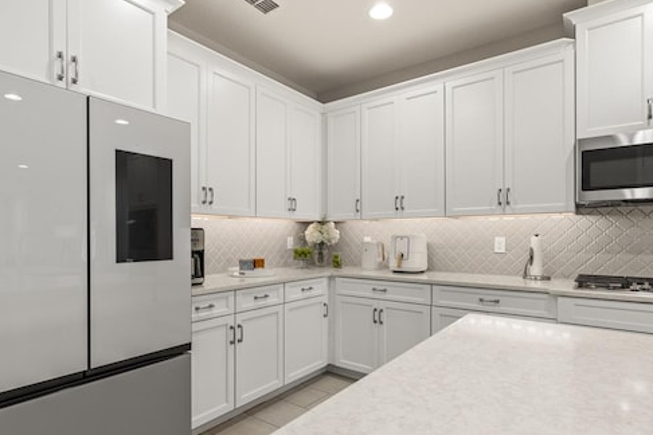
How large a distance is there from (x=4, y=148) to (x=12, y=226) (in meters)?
0.27

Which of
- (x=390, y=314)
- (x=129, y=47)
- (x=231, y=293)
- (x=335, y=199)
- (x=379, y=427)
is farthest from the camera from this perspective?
(x=335, y=199)

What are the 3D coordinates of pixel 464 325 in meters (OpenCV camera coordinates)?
(0.44, 0.35, 1.25)

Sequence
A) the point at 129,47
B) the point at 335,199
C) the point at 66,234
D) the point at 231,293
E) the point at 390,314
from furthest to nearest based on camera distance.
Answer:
the point at 335,199, the point at 390,314, the point at 231,293, the point at 129,47, the point at 66,234

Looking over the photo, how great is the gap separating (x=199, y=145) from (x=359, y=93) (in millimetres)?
2022

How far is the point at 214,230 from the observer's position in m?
3.16

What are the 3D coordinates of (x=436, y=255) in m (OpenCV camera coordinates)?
(0.97, 0.35, 3.48)

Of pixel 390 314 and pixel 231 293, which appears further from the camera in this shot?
pixel 390 314

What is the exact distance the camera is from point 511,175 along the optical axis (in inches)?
114

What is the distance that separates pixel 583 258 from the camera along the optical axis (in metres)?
2.85

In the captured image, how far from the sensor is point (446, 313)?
280 cm

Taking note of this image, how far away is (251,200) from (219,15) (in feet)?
4.38

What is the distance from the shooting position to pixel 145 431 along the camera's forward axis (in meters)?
1.70

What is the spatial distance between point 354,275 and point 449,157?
3.99 feet

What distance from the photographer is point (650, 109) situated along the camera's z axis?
7.86 ft

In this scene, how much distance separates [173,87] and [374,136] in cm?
174

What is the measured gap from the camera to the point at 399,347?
9.87 ft

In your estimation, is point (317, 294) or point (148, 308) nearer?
point (148, 308)

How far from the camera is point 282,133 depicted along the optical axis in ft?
11.2

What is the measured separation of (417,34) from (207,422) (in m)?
3.14

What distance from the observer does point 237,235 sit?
10.9 ft

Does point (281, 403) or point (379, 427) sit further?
point (281, 403)

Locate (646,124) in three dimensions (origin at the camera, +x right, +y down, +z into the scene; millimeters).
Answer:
(1895, -546, 2404)
